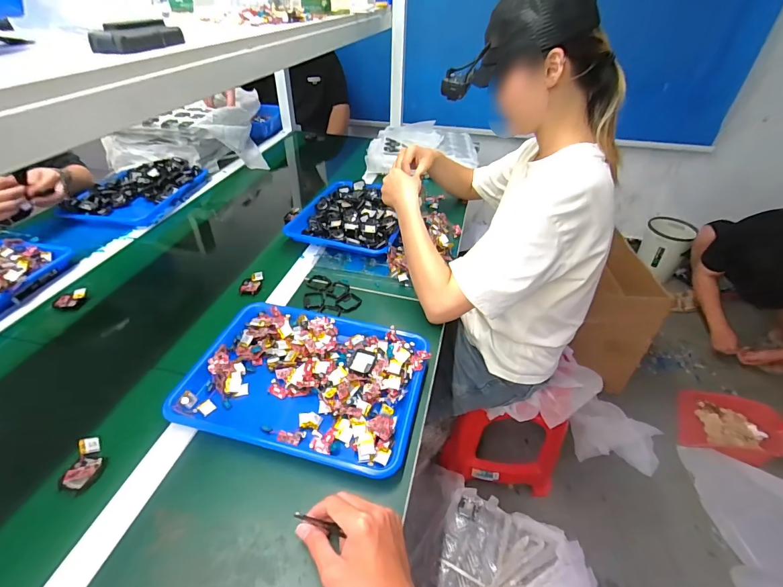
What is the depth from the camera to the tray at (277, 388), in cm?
59.3
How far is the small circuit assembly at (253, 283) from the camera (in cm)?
77.9
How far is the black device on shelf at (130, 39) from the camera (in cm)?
44.7
